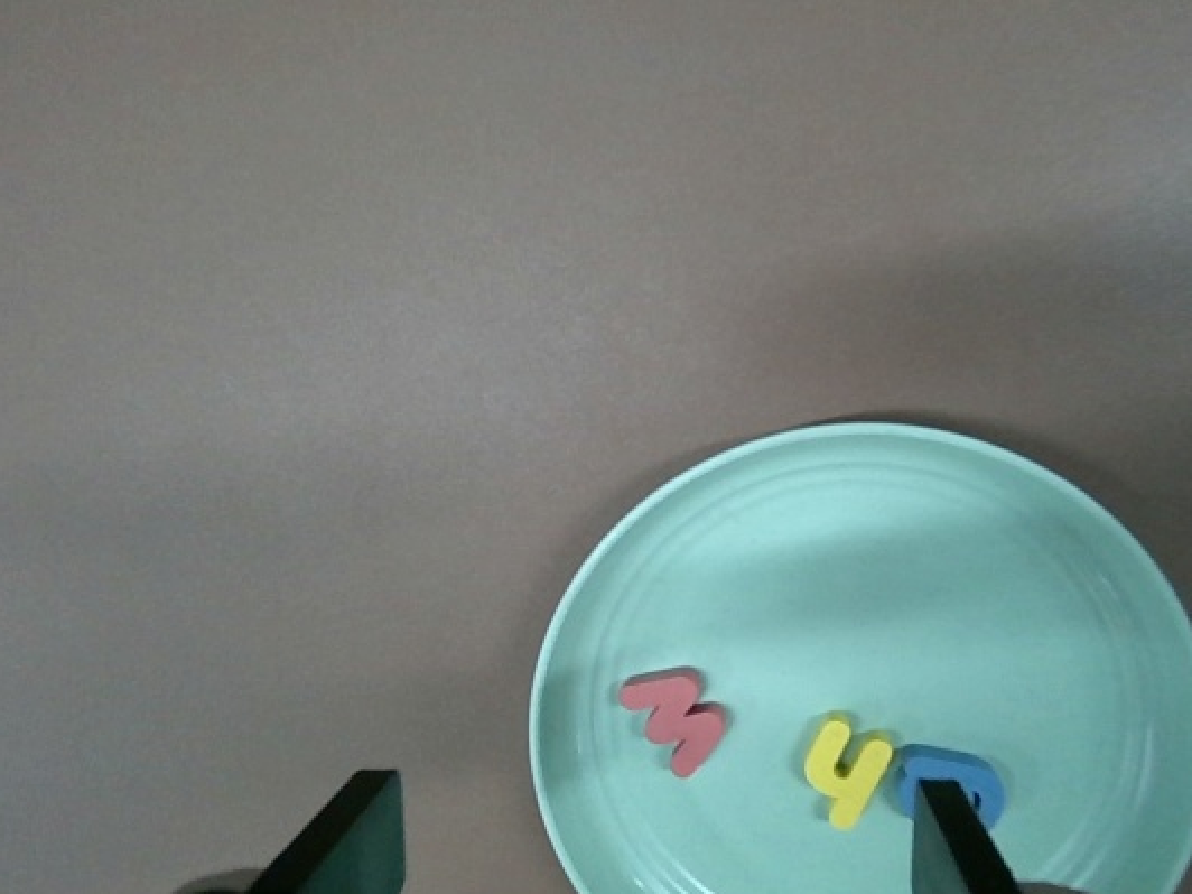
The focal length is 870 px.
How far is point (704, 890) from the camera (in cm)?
29.1
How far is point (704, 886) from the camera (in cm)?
29.1
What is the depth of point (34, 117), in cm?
27.0
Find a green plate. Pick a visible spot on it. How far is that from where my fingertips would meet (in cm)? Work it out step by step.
Where the fingertips would meet: at (660, 821), depth: about 16.4 cm
Green plate: at (1069, 599), depth: about 26.0 cm
Ahead = object depth - fingertip depth = 26.0 - 16.4 = 9.6 cm
Right of the fingertips: about 11.7 cm
Down from the fingertips: about -3.1 cm
Total distance = sqrt(ahead^2 + right^2 + down^2) = sqrt(9.6^2 + 11.7^2 + (-3.1)^2) = 15.4 cm
